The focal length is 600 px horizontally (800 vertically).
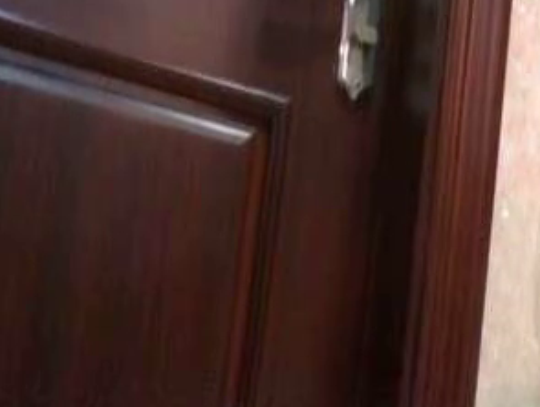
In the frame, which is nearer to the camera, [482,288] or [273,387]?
[482,288]

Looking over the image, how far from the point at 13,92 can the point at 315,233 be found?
0.319m

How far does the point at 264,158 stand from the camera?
0.660 m

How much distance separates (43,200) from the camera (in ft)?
2.013

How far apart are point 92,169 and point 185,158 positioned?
0.299ft

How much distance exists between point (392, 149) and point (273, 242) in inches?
6.12

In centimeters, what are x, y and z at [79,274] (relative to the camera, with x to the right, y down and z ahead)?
(-18.3, 5.3, 61.7)

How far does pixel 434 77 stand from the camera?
0.603 metres

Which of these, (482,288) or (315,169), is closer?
(482,288)

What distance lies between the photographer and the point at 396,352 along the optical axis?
59.5 cm

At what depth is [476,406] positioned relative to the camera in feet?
1.906

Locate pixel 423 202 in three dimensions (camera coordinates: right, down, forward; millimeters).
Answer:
(160, 0, 591)

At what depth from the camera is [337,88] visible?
68.0 cm

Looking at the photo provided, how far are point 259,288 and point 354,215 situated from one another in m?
0.126

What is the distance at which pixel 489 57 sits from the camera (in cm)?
58.7

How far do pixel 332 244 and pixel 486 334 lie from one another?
18.5 centimetres

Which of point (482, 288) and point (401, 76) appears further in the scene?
point (401, 76)

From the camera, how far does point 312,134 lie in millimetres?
671

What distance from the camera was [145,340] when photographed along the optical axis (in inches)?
24.69

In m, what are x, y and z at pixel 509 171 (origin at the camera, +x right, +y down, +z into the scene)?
(0.260, -0.026, 0.608)

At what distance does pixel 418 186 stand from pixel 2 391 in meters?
0.432
